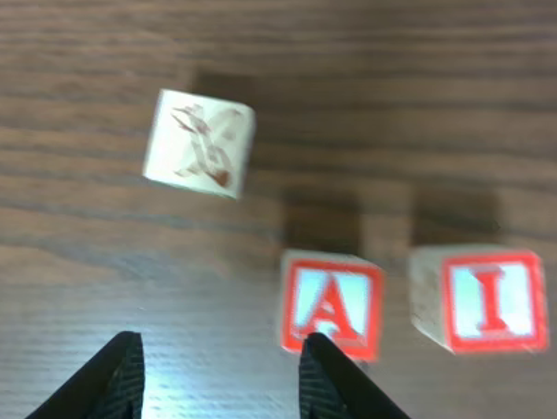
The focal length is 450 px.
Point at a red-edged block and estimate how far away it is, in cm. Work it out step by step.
Location: (334, 282)
Endpoints: (283, 300), (380, 310)
Size in pixels = sqrt((380 - 283)^2 + (310 - 300)^2) = 98 px
Real size: about 3.0 cm
Distance from the camera = focal length * real size / size in pixels = 450 * 3.0 / 98 = 13.8 cm
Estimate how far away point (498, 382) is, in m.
0.164
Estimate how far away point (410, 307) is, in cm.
16.7
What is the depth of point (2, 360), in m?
0.179
